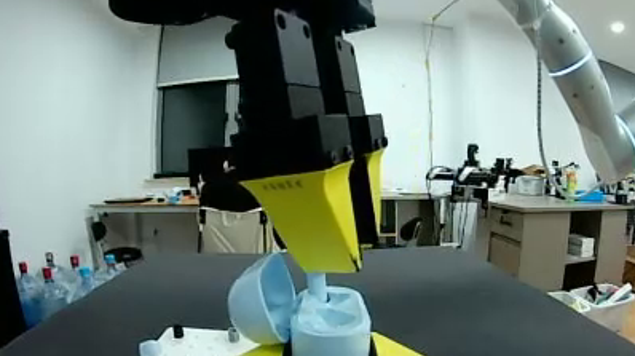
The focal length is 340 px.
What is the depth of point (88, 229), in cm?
216.0
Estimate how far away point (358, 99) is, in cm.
11.9
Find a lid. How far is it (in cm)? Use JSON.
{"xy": [260, 296], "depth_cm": 9.8}
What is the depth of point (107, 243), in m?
2.551
